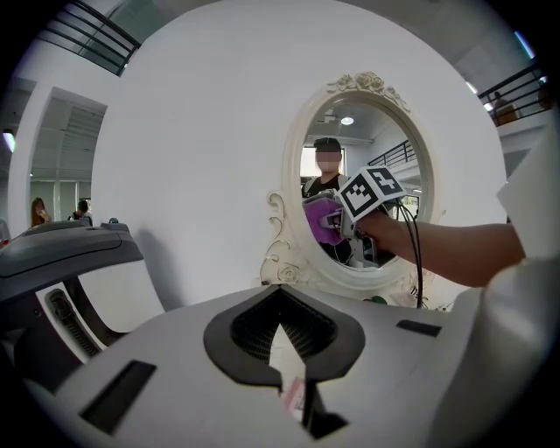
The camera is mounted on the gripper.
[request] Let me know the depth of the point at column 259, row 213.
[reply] 0.359 m
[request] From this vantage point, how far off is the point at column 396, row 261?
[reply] 0.343 m
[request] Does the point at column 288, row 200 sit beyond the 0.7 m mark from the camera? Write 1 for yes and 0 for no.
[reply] 0
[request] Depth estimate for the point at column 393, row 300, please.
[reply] 0.332 m
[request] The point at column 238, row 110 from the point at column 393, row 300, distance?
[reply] 0.811 m
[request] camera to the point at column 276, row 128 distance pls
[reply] 0.323 m
